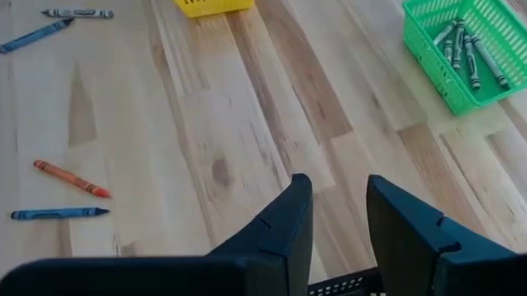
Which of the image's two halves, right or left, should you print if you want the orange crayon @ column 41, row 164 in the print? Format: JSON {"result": "left"}
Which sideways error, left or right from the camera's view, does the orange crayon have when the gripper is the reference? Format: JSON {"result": "left"}
